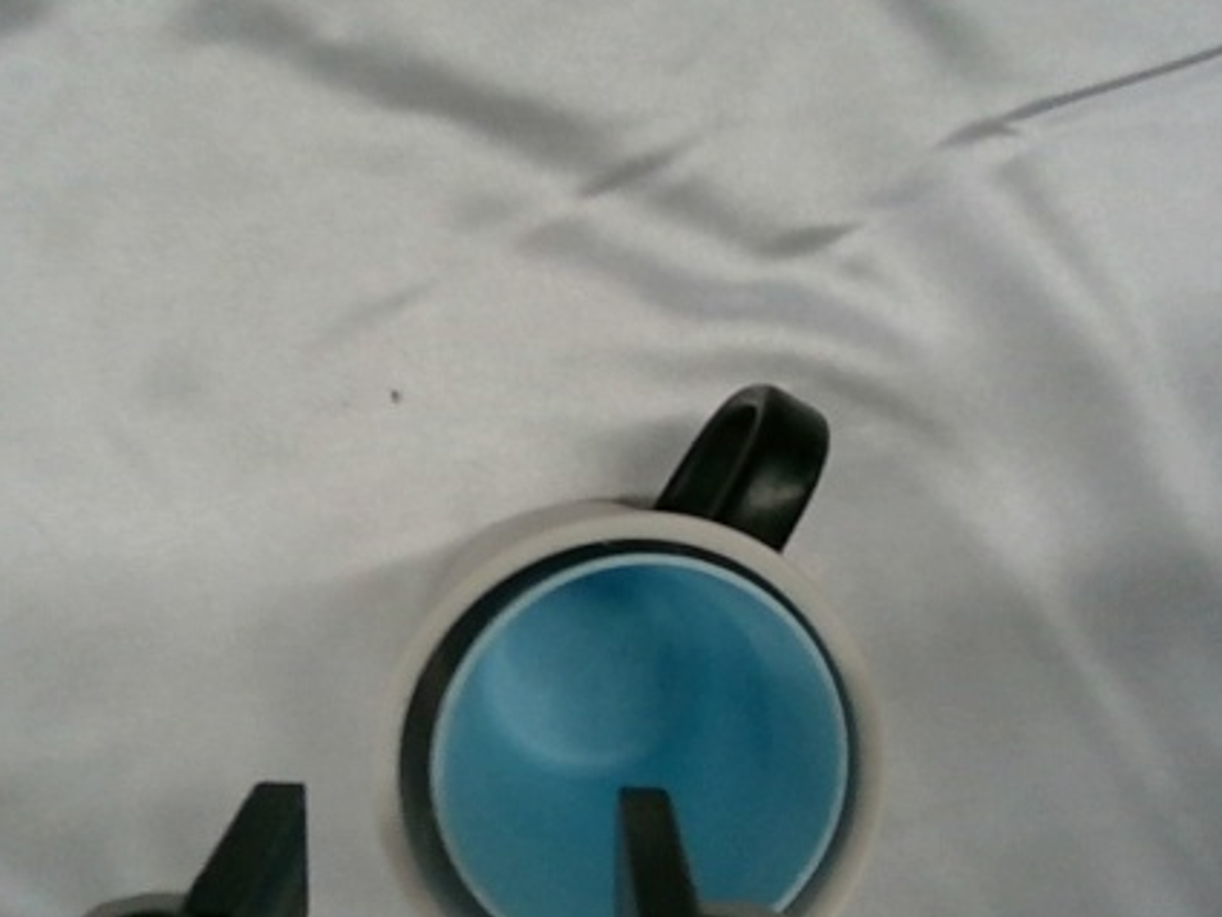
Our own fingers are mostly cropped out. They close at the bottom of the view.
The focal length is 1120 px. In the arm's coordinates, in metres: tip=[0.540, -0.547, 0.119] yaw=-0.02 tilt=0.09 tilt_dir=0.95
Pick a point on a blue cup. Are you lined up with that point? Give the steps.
Blue cup: at (635, 731)
Spot straight below the gripper: (461, 782)
Error right in the image ≈ 0.041 m
Error up in the image ≈ -0.005 m (measured in the arm's xy plane; from this camera angle, the point appears above the landing spot)
Image right, in the arm's axes = (cos(yaw), sin(yaw)) = (cos(-0.02), sin(-0.02)) = (1.000, -0.020)
Image up, in the arm's axes = (-sin(yaw), cos(yaw)) = (0.020, 1.000)
Move = error right × image right + error up × image up = 0.041 × (1.000, -0.020) + (-0.005) × (0.020, 1.000) = (0.041, -0.006) m
New position = tip + move = (0.540, -0.547) + (0.041, -0.006) = (0.581, -0.553) m
Length of the move = √(0.041² + (-0.006)²) = 0.041 m
Lined up (within 0.02 m)? 0.041 ≥ 0.02, so no
